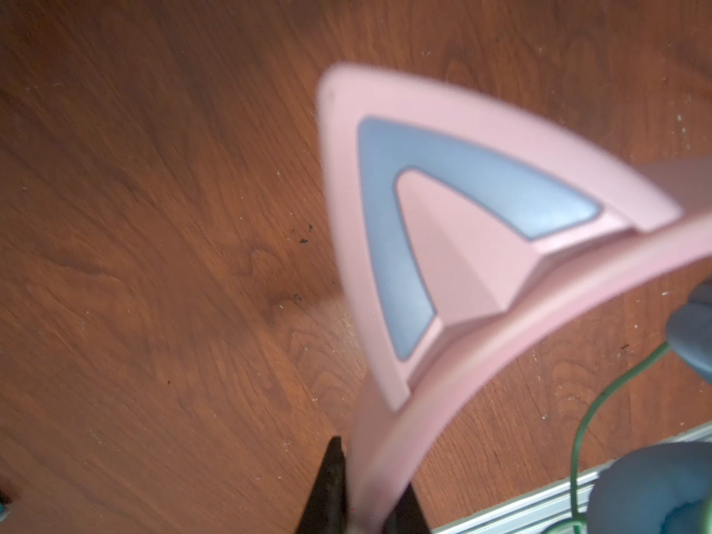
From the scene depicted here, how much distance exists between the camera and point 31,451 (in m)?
0.213

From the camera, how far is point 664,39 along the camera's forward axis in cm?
15.4

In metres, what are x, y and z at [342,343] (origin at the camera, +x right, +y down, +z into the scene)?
(-0.009, 0.049, 0.202)

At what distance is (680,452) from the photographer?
0.117 m

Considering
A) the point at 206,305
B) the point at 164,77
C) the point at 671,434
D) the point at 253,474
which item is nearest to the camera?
the point at 164,77

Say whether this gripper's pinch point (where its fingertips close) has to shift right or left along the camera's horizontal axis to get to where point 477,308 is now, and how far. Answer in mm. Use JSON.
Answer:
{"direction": "right", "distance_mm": 19}

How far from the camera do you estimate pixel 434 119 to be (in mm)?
38

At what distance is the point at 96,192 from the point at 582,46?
0.258m

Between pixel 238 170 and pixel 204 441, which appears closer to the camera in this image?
pixel 238 170

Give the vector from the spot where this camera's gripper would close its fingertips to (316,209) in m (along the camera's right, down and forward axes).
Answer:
(-0.023, -0.084, 0.078)

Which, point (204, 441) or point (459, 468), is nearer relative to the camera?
point (204, 441)

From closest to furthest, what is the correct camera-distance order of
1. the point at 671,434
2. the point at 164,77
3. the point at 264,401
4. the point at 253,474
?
the point at 164,77 → the point at 264,401 → the point at 253,474 → the point at 671,434

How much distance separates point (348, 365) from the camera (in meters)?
0.209

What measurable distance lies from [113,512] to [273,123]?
0.308 m

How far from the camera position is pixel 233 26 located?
139 millimetres

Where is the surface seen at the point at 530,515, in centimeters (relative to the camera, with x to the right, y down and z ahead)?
(17.7, 23.5, 29.1)

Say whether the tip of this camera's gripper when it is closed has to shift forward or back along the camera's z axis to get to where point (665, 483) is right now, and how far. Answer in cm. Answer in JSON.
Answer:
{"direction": "forward", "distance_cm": 1.7}

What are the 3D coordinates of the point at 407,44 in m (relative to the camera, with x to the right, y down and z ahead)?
(0.025, -0.100, 0.147)

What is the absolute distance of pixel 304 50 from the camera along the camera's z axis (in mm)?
145

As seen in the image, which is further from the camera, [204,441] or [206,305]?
[204,441]

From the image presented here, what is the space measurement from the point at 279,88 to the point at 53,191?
0.125m

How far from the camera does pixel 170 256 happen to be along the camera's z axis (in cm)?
17.3

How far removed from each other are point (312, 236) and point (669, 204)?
15.1 centimetres

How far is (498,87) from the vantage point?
0.156 metres

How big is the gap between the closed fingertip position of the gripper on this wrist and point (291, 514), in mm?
232

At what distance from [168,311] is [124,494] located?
165 millimetres

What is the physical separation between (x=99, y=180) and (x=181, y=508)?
24.5 centimetres
